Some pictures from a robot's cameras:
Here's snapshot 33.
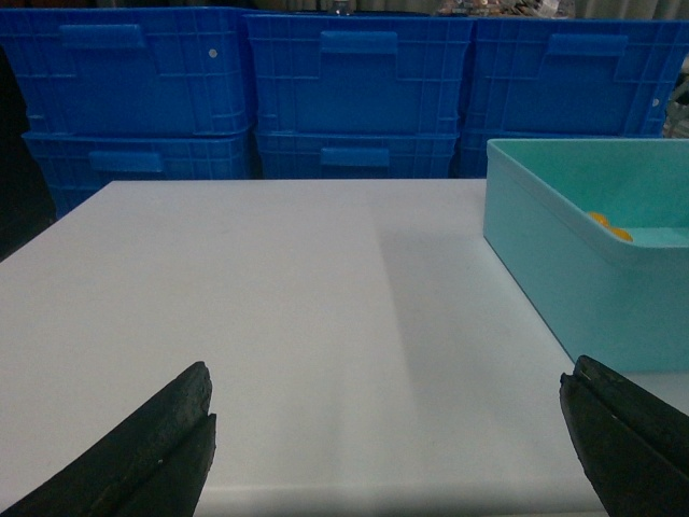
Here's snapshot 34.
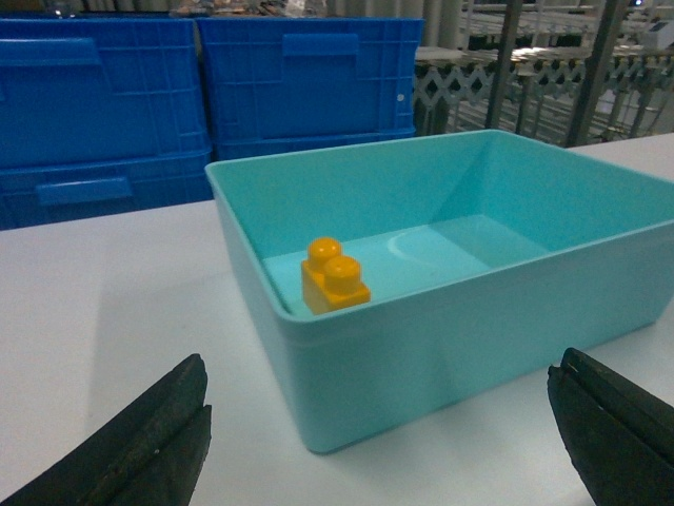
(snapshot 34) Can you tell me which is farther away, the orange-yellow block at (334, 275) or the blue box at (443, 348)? the orange-yellow block
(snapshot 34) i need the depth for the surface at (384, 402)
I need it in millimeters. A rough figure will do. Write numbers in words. two hundred twenty-eight millimetres
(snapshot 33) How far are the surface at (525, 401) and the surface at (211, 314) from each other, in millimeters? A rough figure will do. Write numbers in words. two hundred forty-one millimetres
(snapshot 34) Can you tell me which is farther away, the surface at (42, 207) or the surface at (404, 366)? the surface at (42, 207)
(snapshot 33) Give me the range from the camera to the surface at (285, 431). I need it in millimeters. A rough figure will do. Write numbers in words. two hundred fifty-two millimetres
